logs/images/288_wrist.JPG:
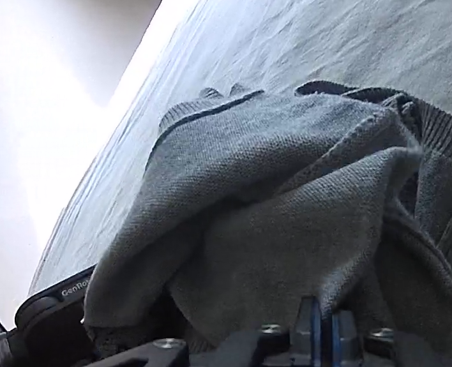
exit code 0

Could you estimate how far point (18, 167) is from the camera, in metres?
1.783 m

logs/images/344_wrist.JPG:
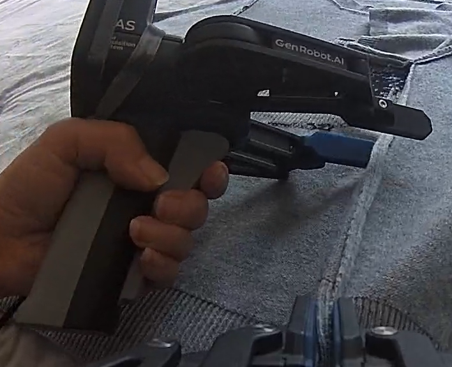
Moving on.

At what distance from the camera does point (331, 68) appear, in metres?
0.186 m

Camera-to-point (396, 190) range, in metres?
0.244 m

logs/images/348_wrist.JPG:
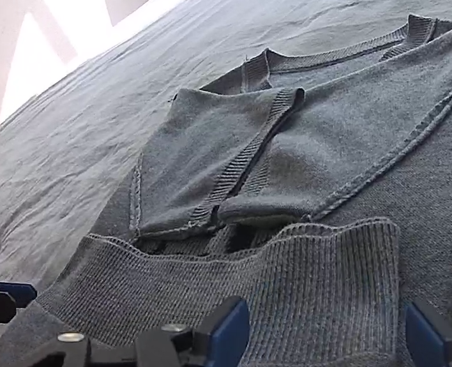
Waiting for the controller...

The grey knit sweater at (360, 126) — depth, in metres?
0.278 m

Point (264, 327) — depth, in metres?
0.170 m

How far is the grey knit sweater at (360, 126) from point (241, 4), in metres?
0.576 m

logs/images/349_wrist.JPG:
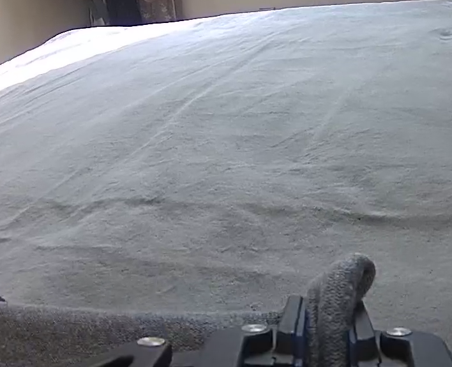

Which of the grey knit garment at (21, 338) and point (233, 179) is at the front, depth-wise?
the grey knit garment at (21, 338)

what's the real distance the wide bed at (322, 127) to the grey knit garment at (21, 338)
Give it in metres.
0.288 m

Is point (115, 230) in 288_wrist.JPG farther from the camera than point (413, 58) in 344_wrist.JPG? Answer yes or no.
yes

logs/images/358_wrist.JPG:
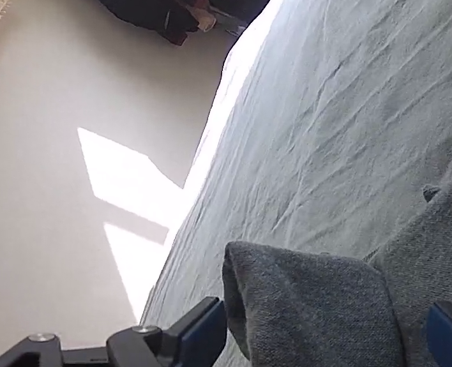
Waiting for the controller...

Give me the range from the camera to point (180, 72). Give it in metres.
2.526 m

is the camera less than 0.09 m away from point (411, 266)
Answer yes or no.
no

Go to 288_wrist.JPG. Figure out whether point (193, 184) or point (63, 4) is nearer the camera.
point (193, 184)

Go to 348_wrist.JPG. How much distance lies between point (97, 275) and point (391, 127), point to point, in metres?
0.195 m

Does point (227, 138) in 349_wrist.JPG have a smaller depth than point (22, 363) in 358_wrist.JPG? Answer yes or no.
no

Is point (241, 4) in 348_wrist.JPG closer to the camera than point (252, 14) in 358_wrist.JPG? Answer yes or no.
yes

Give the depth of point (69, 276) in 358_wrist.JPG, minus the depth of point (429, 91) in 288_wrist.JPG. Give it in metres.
1.594 m

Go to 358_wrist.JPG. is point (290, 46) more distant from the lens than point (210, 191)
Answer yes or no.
no

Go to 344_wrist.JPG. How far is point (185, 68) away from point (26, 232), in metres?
0.099 m

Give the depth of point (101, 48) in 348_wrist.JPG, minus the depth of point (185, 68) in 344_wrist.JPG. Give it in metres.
1.020 m

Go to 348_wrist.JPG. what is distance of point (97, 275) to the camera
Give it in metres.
0.280 m

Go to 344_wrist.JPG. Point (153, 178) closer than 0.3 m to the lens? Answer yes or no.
yes

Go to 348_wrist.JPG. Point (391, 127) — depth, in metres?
0.260 m

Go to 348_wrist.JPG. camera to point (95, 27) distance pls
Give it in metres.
1.951 m

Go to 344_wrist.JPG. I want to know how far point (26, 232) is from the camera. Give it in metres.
0.198 m

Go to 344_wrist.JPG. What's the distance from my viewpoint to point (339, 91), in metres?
0.194 m

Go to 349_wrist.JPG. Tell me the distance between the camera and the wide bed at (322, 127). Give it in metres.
0.382 m

